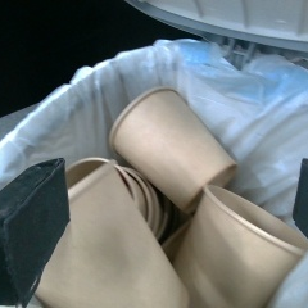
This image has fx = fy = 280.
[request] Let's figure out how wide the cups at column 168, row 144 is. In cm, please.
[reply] 8.3cm
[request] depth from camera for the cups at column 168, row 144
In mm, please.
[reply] 199mm
